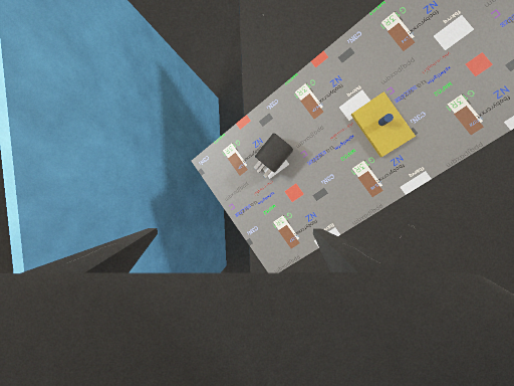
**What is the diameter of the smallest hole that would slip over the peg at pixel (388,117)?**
12 mm.

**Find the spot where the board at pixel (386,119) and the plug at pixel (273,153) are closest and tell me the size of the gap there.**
107 mm.

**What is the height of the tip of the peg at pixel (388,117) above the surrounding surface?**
21 mm.

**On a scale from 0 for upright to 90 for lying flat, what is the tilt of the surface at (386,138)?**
90 deg.

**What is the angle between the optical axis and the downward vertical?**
11 deg.

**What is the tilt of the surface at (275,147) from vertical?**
89 deg.

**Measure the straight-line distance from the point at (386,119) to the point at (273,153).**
167 mm.

